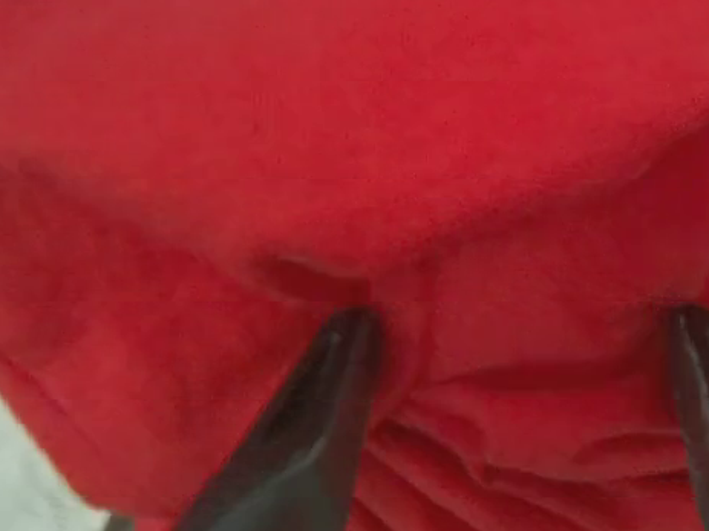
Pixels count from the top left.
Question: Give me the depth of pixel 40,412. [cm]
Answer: 11

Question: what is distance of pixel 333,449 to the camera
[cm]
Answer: 9

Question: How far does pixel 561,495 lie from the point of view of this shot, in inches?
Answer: 5

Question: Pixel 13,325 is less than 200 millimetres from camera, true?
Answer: Yes

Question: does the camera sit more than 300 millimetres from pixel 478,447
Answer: No

